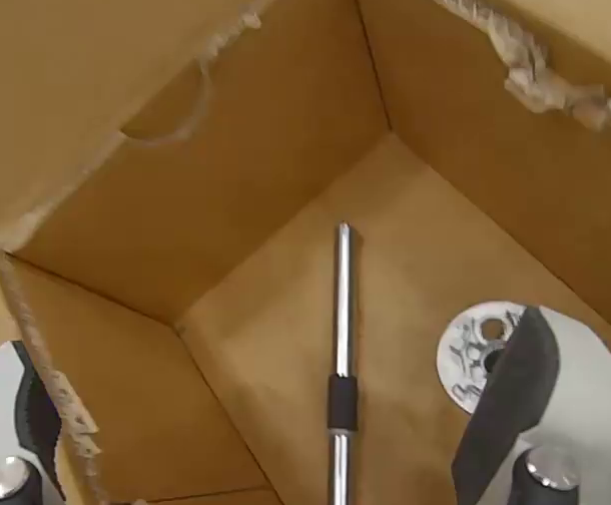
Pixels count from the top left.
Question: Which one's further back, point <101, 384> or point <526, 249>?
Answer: Point <526, 249>

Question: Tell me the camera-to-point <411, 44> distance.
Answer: 24.7 cm

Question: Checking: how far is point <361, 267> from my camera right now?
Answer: 33.2 cm

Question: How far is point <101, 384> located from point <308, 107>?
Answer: 19.3 cm

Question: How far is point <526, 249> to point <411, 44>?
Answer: 14.1 cm

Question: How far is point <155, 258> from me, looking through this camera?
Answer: 31.1 cm

